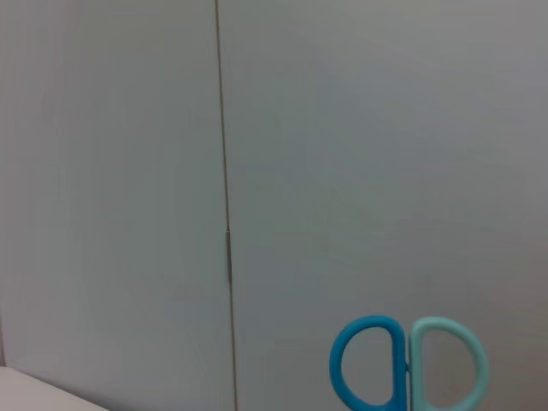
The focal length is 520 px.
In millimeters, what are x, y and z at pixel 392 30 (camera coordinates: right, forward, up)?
(78, 346, 115)

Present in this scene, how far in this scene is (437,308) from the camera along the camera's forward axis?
1.139 ft

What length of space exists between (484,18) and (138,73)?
0.31 m

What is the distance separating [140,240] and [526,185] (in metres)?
0.35

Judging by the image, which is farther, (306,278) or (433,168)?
(306,278)

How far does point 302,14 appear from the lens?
382mm

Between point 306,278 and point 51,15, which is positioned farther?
point 51,15

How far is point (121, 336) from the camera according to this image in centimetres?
55.6

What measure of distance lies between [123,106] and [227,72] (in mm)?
134

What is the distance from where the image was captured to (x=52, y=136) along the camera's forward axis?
58.5 cm

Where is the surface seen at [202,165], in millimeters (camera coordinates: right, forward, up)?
(-63, 459, 35)

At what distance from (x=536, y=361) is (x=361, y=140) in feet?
0.58

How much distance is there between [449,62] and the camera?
0.33 metres

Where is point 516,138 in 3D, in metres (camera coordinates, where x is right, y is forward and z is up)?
(0.143, 0.309, 0.040)

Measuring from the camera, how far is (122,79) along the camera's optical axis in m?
0.51

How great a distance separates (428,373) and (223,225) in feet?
0.67

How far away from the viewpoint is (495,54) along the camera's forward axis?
310mm

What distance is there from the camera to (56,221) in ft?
1.97

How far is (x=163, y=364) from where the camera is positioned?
522 mm

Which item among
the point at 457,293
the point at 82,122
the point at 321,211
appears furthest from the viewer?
the point at 82,122

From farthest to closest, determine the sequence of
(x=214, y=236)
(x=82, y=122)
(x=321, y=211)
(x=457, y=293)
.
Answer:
(x=82, y=122) > (x=214, y=236) > (x=321, y=211) > (x=457, y=293)

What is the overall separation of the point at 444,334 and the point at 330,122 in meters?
0.17

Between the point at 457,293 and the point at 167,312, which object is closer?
the point at 457,293
